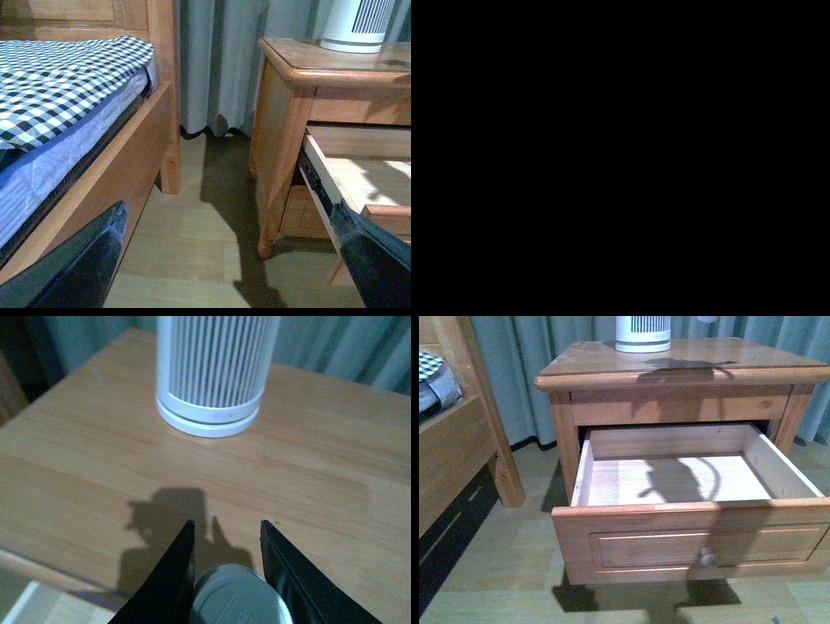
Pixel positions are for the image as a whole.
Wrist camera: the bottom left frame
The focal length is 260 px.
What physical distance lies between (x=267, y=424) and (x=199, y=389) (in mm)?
101

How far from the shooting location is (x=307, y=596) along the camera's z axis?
0.209 ft

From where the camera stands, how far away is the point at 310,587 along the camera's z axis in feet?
0.22

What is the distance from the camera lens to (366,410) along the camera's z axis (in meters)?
0.34

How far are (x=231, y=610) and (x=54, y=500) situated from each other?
0.20 m

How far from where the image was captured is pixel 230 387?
0.25 meters

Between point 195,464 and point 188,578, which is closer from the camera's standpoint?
point 188,578

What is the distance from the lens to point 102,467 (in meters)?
0.24

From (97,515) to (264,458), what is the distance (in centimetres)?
16.9

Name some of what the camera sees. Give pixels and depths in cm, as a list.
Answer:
- white tower appliance [215,373]: 23.4 cm
- medicine bottle [241,598]: 7.1 cm

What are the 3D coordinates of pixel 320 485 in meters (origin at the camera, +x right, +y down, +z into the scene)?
(0.114, 0.012, 0.252)

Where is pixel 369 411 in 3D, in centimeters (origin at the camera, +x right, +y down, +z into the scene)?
(22.1, -8.4, 34.3)

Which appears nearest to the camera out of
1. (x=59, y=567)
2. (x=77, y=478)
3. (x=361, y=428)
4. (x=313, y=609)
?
(x=313, y=609)

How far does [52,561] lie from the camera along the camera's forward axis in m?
0.18

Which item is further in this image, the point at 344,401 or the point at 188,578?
the point at 344,401

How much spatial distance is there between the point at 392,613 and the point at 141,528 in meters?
0.20

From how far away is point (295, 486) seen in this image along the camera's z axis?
0.815 ft

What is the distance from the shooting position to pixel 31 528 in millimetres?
197
